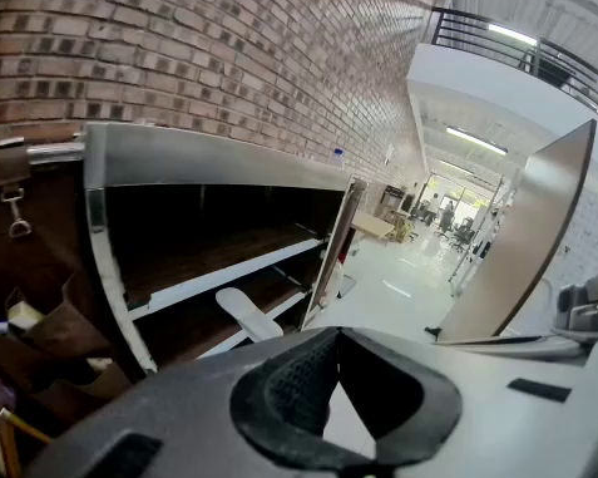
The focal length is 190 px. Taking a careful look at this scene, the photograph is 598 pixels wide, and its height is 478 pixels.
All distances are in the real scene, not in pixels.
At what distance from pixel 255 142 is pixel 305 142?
371 millimetres

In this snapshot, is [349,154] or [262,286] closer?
[262,286]

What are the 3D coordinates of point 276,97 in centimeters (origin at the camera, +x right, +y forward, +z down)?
(-13.5, 81.3, -68.9)

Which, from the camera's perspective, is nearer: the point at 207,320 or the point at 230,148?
the point at 230,148

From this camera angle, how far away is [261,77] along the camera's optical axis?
27.72 inches

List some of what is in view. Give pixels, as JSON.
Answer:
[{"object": "brick wall", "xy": [246, 35]}]

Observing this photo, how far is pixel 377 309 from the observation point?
5.339 feet

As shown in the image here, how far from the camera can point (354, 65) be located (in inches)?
40.18

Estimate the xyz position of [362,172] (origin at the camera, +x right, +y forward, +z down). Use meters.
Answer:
(0.688, 1.941, -0.746)

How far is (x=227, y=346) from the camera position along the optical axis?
59.3 centimetres

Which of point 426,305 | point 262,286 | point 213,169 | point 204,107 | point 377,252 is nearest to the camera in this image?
point 213,169

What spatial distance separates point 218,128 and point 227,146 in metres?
0.559

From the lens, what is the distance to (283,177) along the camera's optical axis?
434 millimetres

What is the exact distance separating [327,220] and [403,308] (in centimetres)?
152.4

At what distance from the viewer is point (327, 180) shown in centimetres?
58.5

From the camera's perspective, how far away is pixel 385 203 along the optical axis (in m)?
2.986

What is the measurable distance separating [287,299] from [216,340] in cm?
36.3

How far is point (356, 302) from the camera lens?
1.660 meters
